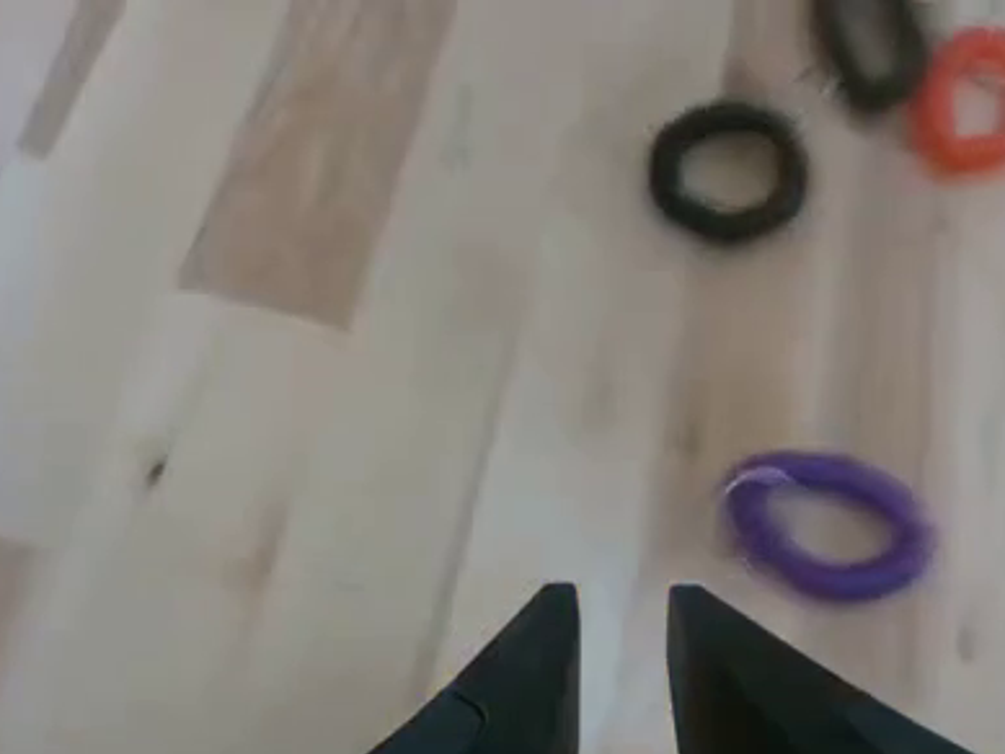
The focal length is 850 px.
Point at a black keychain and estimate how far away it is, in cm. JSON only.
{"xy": [877, 89], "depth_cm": 27.0}
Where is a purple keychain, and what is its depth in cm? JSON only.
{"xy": [835, 476], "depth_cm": 22.5}
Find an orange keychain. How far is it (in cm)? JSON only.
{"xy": [985, 52], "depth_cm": 27.7}
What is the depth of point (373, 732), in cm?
19.2
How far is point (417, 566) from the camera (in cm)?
20.5
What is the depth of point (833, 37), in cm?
27.6
